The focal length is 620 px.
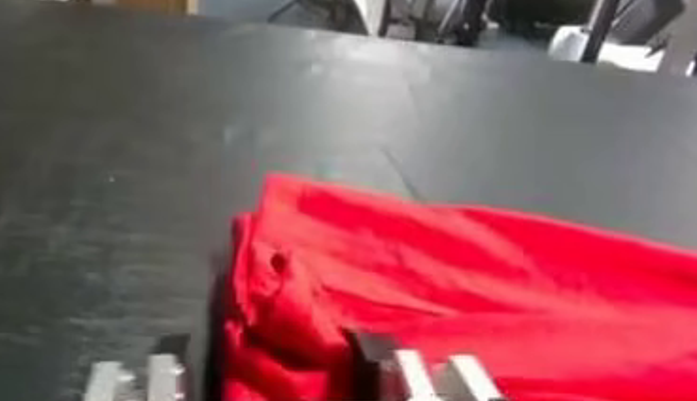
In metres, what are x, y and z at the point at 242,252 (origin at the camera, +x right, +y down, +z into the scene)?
(-0.044, 0.021, 0.251)

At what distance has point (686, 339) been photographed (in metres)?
0.244

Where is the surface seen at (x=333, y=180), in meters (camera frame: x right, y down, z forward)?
(-0.010, -0.011, 0.347)

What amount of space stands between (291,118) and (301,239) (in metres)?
0.154

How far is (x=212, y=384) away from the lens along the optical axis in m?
0.236

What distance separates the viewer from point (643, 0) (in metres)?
2.989

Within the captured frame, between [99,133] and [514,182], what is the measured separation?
9.67 inches

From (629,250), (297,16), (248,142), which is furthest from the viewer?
(297,16)

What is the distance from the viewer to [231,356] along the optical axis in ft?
0.769

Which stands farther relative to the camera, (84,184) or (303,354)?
(84,184)

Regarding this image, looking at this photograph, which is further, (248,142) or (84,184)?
(248,142)

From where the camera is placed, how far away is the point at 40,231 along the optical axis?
0.256 metres

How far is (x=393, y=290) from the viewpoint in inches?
10.72

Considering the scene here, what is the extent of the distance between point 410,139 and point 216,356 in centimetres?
21.8

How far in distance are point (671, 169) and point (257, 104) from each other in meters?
0.275

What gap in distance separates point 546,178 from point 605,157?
65 millimetres

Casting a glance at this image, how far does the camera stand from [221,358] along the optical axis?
0.802 feet

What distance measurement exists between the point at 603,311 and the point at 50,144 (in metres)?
0.278

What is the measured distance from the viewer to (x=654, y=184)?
41.8 cm

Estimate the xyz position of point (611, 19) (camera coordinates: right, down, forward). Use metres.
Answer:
(0.925, -0.646, 2.382)

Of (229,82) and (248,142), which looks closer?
(248,142)

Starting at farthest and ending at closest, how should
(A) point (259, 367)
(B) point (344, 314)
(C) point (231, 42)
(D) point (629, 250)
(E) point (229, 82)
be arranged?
(C) point (231, 42), (E) point (229, 82), (D) point (629, 250), (B) point (344, 314), (A) point (259, 367)

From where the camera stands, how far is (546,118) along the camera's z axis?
48.5 cm
